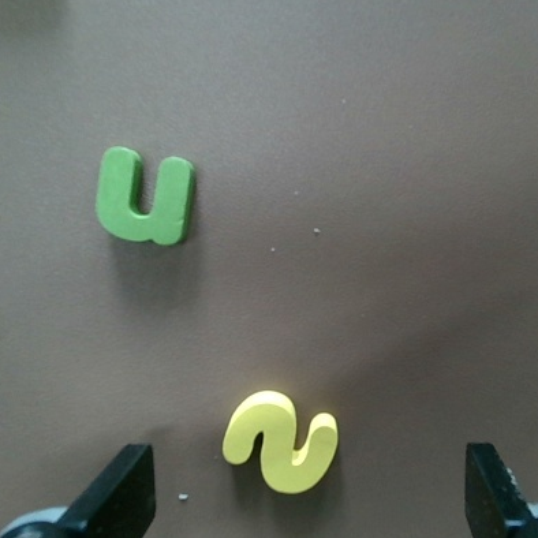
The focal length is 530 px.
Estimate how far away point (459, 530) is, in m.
0.17
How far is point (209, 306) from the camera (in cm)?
15.2
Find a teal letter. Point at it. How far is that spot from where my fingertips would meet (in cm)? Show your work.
Where the fingertips would meet: pixel (311, 454), depth ≈ 16.4 cm
Teal letter: pixel (165, 224), depth ≈ 14.2 cm
Forward = object depth - fingertip depth = 14.2 - 16.4 = -2.2 cm
Right of the fingertips ≈ -3.7 cm
Down from the fingertips ≈ -7.0 cm
Straight-line distance = √(forward² + right² + down²) = √((-2.2)² + (-3.7)² + (-7.0)²) = 8.2 cm
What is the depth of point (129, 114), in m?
0.14
